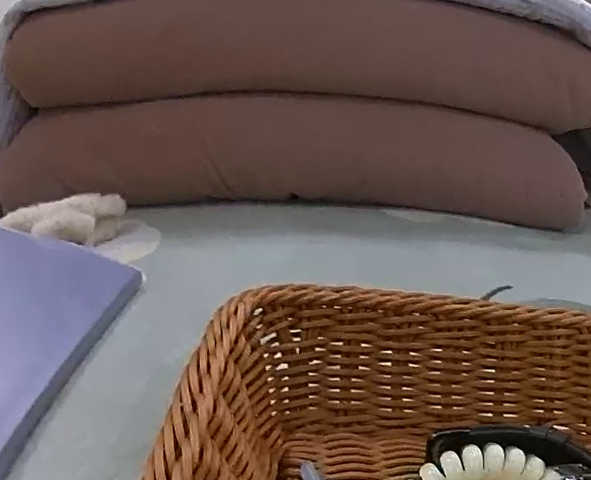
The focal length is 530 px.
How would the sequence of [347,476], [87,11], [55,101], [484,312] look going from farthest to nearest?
[55,101] → [87,11] → [484,312] → [347,476]

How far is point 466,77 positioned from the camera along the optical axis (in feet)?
1.542

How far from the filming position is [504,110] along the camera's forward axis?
48.8cm

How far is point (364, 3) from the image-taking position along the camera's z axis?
457mm

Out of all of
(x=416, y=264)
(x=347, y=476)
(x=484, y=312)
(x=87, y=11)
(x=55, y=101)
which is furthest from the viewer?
(x=55, y=101)

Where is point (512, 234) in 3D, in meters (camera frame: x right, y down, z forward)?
(0.203, -0.011, 0.477)

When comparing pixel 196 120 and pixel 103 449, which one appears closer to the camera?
pixel 103 449

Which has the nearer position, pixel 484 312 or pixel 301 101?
pixel 484 312

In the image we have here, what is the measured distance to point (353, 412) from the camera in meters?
0.224

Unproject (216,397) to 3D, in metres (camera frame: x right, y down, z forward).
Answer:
(-0.027, 0.050, 0.166)

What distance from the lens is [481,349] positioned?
0.713ft

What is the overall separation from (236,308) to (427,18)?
371 millimetres

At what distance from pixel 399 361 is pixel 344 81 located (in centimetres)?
32.1

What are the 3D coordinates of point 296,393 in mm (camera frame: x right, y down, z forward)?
(0, 66, 223)

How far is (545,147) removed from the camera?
497 mm

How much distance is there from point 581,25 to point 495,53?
0.331 ft

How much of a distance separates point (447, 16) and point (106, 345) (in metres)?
0.403

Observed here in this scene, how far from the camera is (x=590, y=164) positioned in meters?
0.602

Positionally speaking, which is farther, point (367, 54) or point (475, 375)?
point (367, 54)

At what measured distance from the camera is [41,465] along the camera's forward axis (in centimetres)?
21.3

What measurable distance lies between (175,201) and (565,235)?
1.268 ft

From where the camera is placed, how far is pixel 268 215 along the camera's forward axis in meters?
0.485

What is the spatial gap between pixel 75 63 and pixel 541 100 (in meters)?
0.445
